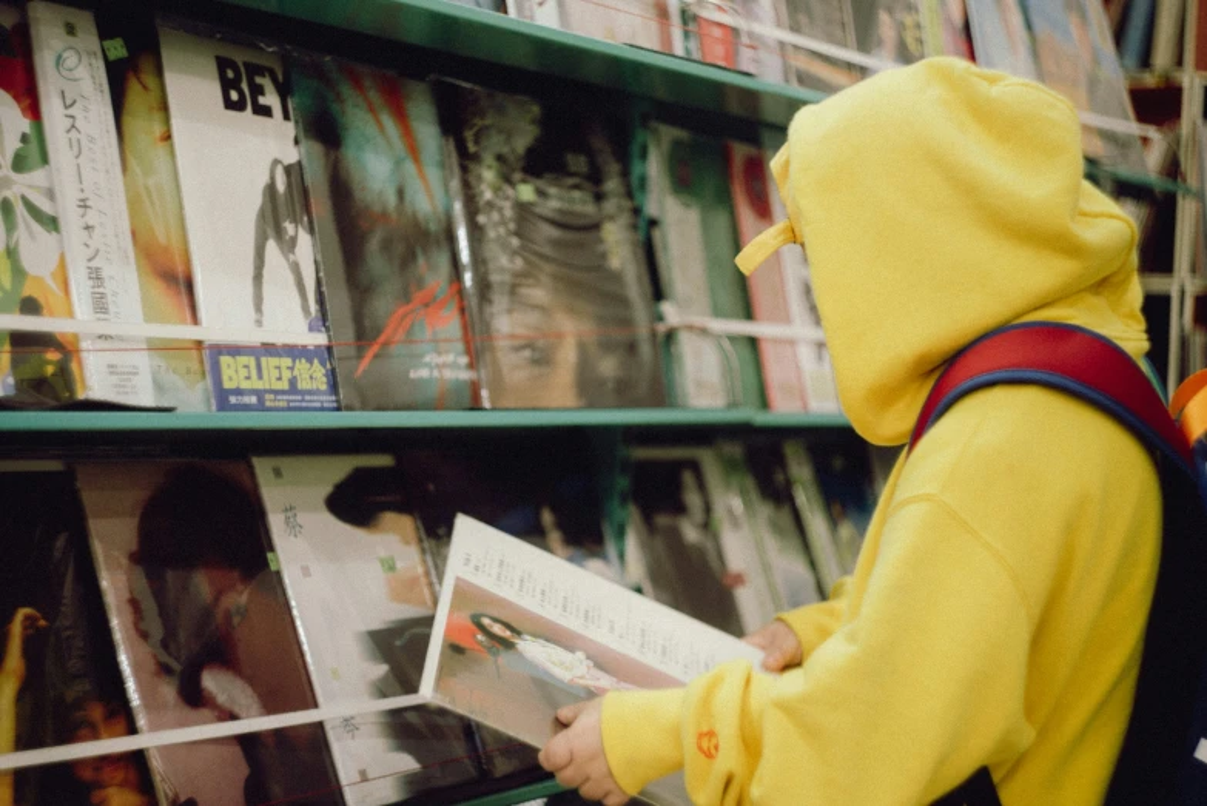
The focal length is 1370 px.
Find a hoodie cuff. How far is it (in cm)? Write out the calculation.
Pixel: (643, 735)
Opposite edges: (631, 794), (651, 691)
Size in the image = √((651 − 631)² + (794 − 691)²) = 105 px
Actual size ≈ 8.0 cm
Distance from the camera = focal length × actual size ÷ size in the image = 1370 × 8.0 ÷ 105 = 104.4 cm
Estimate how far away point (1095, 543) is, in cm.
92.6
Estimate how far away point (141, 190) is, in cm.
114.7
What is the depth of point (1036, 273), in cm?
97.2
